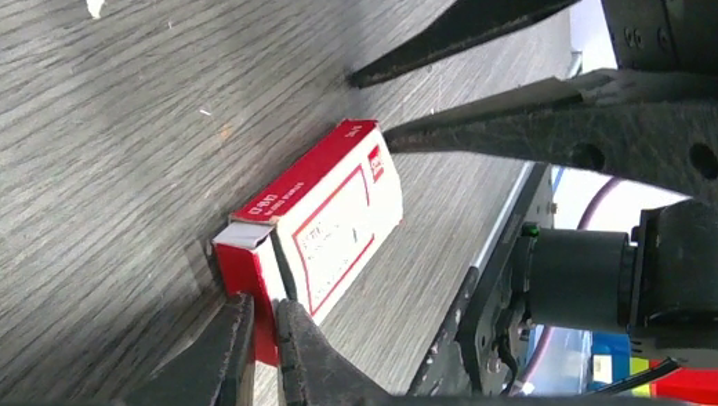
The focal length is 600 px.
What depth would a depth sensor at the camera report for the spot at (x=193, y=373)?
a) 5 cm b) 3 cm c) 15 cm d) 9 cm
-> d)
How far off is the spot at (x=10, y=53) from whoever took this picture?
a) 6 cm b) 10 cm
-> b)
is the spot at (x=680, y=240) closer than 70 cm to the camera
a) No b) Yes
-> b)
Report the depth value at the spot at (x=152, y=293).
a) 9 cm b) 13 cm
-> b)
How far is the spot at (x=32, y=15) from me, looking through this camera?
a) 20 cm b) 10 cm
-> b)
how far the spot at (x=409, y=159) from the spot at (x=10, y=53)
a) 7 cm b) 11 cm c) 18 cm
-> c)
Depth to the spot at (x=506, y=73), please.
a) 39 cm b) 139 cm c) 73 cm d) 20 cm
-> a)
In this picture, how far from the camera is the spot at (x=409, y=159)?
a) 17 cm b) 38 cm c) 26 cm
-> c)
